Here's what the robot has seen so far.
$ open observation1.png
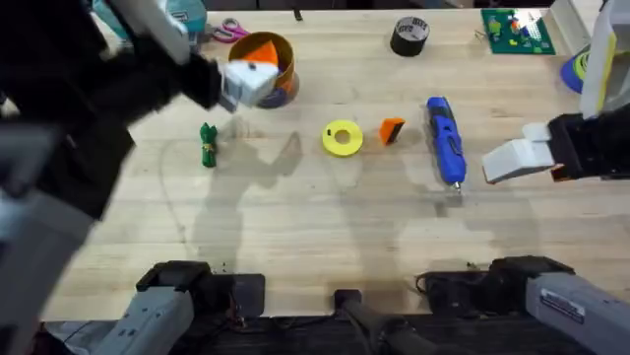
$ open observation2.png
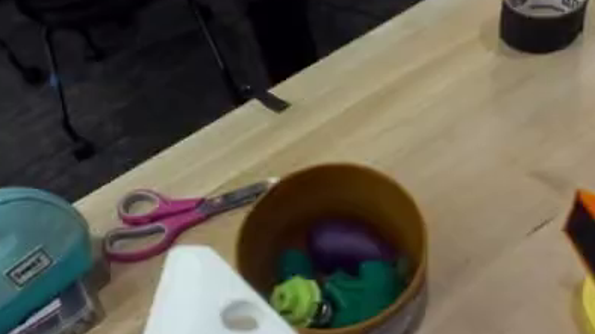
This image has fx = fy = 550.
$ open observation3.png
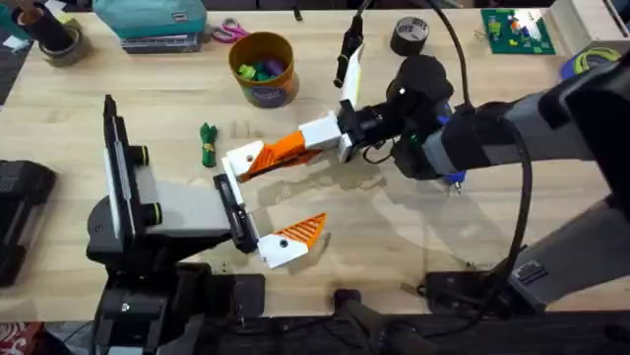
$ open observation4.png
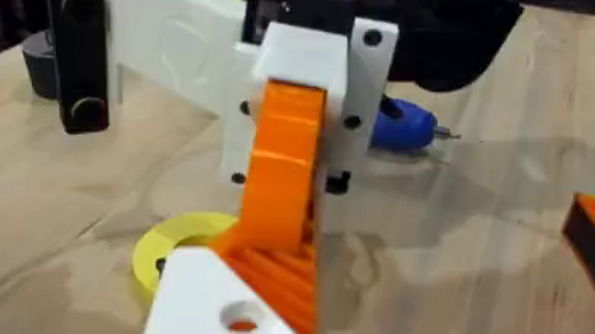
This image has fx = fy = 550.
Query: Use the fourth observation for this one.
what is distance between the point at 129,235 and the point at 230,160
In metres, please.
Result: Around 0.199 metres
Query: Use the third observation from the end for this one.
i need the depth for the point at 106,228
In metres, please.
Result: Around 0.577 metres
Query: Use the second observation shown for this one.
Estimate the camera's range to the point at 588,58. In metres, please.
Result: Around 0.581 metres
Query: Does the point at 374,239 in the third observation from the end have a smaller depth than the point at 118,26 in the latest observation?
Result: No
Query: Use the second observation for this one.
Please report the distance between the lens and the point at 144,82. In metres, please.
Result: Around 2.351 metres
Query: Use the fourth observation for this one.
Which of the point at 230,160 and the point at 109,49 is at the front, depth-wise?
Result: The point at 230,160
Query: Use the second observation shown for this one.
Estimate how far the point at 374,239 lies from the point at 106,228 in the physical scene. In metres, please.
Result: Around 0.289 metres
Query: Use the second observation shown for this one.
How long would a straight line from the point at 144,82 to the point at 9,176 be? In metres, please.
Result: Around 0.641 metres
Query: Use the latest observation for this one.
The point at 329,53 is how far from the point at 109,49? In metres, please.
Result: Around 0.154 metres
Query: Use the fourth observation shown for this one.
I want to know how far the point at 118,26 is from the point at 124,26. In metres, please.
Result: Around 0.004 metres
